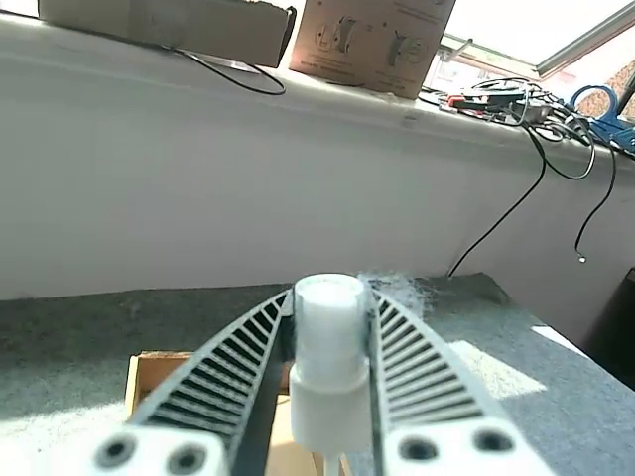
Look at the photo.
Q1. How far is the surface at x=502, y=312 to the surface at x=359, y=239? Measure in centimetres.
A1. 27.2 cm.

Q2. How far is the surface at x=333, y=228 to the surface at x=499, y=286? Measure in centimetres.
A2. 37.4 cm.

Q3. How far is the surface at x=380, y=402 to the surface at x=606, y=312? Measure in centimetres.
A3. 124.5 cm.

Q4. the surface at x=499, y=286 vs the surface at x=380, y=402, which is further away
A4. The surface at x=499, y=286.

Q5. Need the closer of the surface at x=502, y=312 and the surface at x=333, y=228 to the camera.
A5. The surface at x=333, y=228.

Q6. From where the camera sits, does the surface at x=606, y=312 lie nearer than the surface at x=470, y=385? Answer yes or no.
A6. No.

